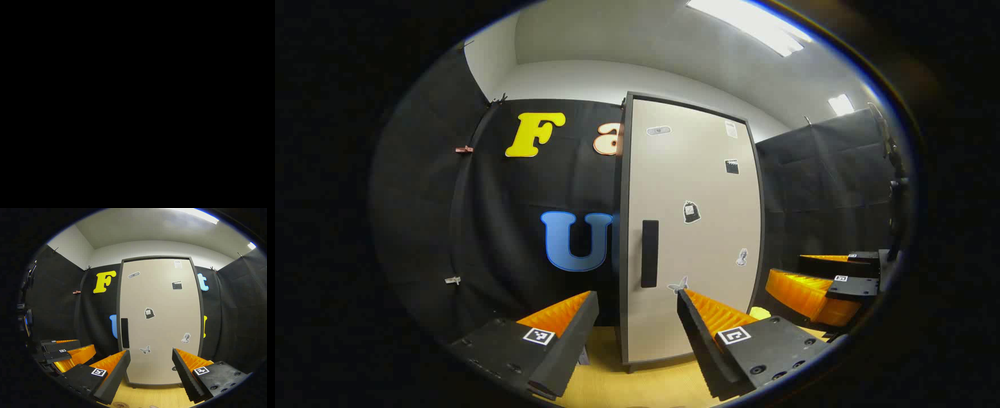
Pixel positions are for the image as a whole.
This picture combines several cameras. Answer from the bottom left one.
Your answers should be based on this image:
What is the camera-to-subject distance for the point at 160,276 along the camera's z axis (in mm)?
363

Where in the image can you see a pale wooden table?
(163,395)

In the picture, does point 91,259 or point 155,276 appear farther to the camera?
point 91,259

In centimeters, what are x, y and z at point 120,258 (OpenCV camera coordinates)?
(-23.4, -87.3, 118.9)

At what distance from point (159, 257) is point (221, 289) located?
39.46 inches

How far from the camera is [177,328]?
31.4 centimetres

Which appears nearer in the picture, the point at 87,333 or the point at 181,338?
the point at 181,338

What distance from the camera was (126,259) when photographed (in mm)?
421

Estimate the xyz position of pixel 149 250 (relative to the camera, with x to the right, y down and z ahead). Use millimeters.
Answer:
(217, -1106, 1180)

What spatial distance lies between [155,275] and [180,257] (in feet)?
0.64

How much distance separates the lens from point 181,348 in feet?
0.96

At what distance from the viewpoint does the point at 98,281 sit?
0.99m

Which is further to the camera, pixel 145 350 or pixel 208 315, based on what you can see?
pixel 208 315

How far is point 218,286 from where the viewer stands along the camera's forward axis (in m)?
0.74

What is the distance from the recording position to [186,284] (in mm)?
326

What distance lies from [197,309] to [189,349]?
0.20 m

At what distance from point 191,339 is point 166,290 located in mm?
263

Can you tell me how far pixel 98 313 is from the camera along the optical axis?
2.976 feet

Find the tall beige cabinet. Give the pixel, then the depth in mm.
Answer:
[163, 324], 332 mm
